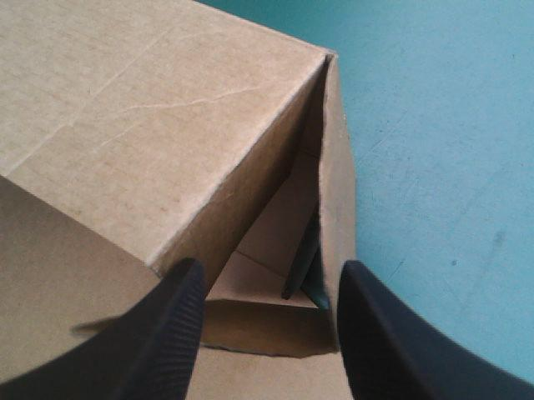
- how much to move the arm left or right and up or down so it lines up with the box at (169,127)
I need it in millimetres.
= 32 left, then 43 up
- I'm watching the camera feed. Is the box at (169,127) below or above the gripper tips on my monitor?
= above
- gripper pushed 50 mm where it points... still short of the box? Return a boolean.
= false
